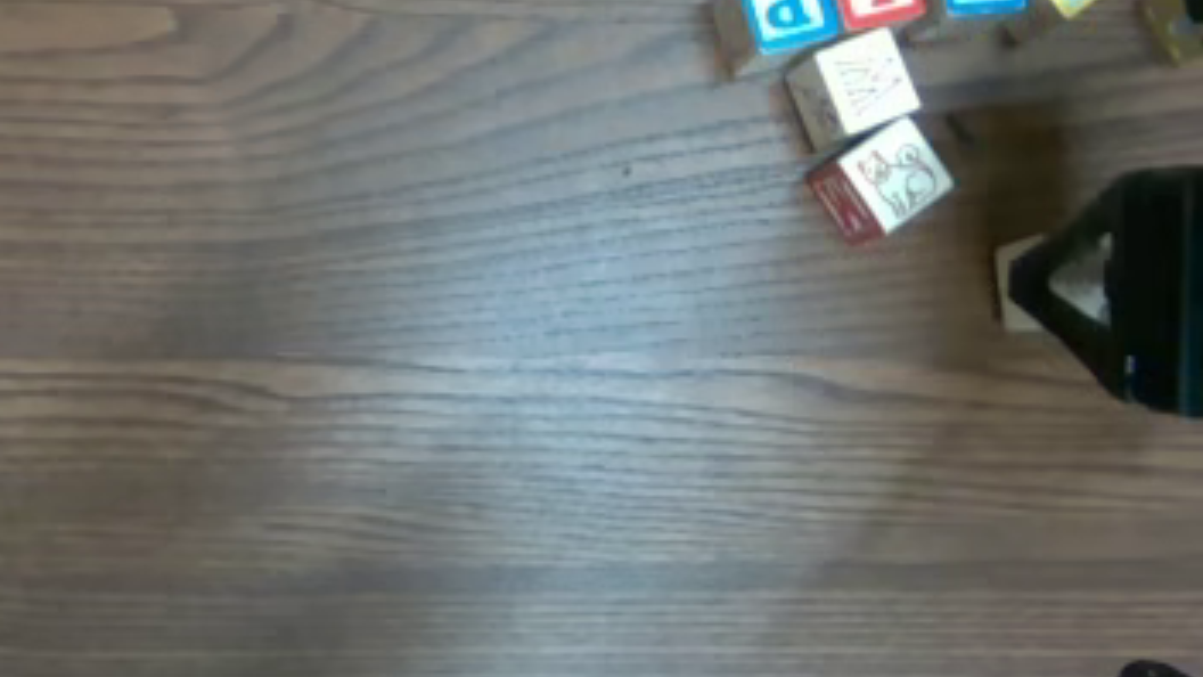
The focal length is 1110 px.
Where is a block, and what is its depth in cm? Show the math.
Pixel: (849, 83)
Opposite edges: (800, 113), (904, 63)
Apparent span = √((904 - 800)² + (113 - 63)²) = 115 px
Actual span ≈ 3.8 cm
Distance = focal length · actual span / apparent span = 1110 · 3.8 / 115 = 36.7 cm
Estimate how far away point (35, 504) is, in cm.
36.9
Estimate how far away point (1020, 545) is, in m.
0.404
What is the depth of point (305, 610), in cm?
37.7
